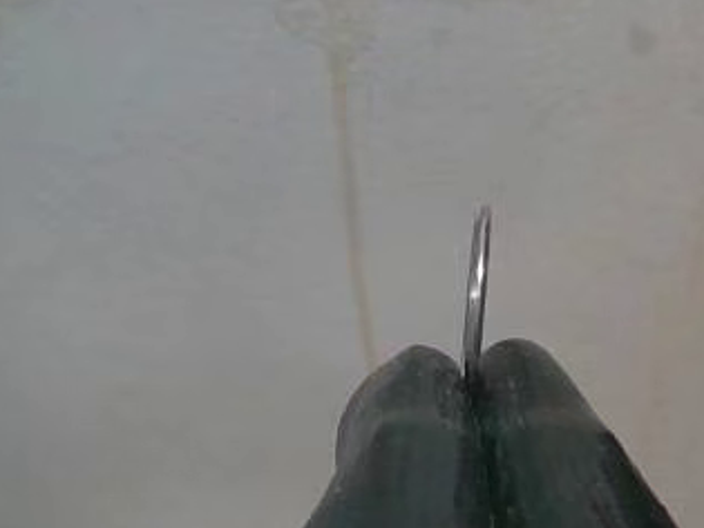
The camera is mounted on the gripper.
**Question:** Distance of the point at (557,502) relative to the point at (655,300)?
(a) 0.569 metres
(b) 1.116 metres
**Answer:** a

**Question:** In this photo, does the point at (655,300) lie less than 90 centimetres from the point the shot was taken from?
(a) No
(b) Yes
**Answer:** b

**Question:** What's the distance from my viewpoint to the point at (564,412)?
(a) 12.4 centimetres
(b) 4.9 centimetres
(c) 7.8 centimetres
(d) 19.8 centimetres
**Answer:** c

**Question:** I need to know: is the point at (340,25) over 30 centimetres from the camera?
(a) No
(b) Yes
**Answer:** b

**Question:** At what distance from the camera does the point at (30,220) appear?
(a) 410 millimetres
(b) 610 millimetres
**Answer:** b

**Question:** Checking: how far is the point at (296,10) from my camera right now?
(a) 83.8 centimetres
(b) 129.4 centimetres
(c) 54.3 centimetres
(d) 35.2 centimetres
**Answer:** c

